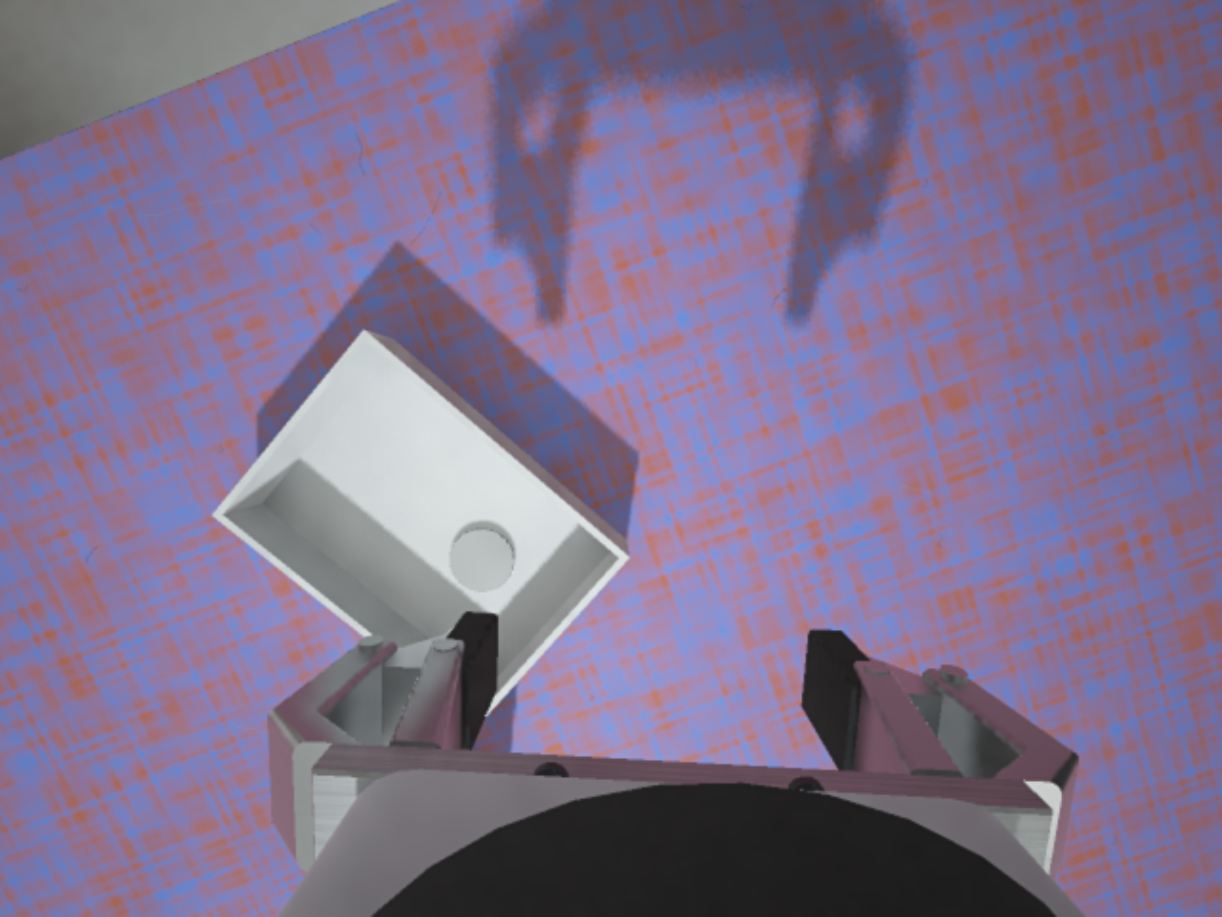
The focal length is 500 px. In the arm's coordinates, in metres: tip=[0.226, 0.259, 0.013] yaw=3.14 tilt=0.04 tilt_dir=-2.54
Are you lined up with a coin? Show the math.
Coin: at (482, 560)
Spot straight below the gripper: (634, 571)
Gap right in the image ≈ -0.055 m
Gap up in the image ≈ 0.004 m
Image right, in the arm's axes = (cos(yaw), sin(yaw)) = (cos(3.14), sin(3.14)) = (-1.000, 0.002)
Image up, in the arm's axes = (-sin(yaw), cos(yaw)) = (-0.002, -1.000)
Move = gap right × image right + gap up × image up = -0.055 × (-1.000, 0.002) + 0.004 × (-0.002, -1.000) = (0.055, -0.004) m
Target = tip + move = (0.226, 0.259) + (0.055, -0.004) = (0.281, 0.255) m
Distance to move = √(0.055² + (-0.004)²) = 0.055 m
Lined up (within 0.02 m)? 0.055 ≥ 0.02, so no
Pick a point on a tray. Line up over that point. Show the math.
Tray: at (403, 509)
Spot straight below the gripper: (634, 571)
Gap right in the image ≈ -0.084 m
Gap up in the image ≈ 0.021 m
Image right, in the arm's axes = (cos(yaw), sin(yaw)) = (cos(3.14), sin(3.14)) = (-1.000, 0.002)
Image up, in the arm's axes = (-sin(yaw), cos(yaw)) = (-0.002, -1.000)
Move = gap right × image right + gap up × image up = -0.084 × (-1.000, 0.002) + 0.021 × (-0.002, -1.000) = (0.084, -0.021) m
Target = tip + move = (0.226, 0.259) + (0.084, -0.021) = (0.310, 0.238) m
Distance to move = √(0.084² + (-0.021)²) = 0.087 m
Lined up before the move (within 0.02 m)? 0.087 ≥ 0.02, so no
